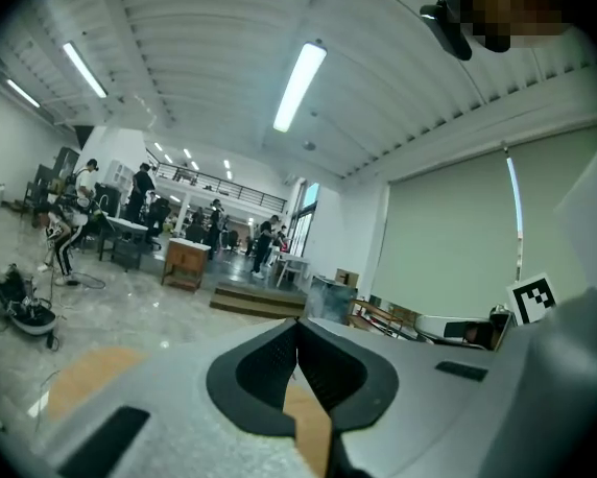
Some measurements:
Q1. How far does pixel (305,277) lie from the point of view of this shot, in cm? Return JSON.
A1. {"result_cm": 330.8}

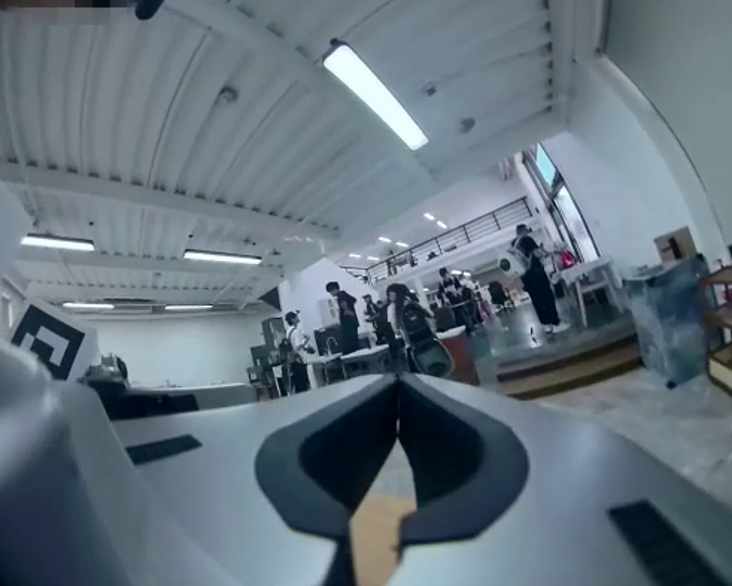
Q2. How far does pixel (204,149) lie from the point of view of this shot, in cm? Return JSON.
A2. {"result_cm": 159.0}

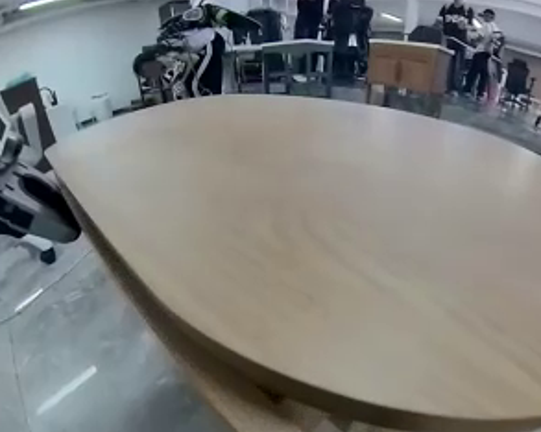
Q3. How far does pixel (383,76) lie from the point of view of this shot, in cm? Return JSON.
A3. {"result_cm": 230.6}

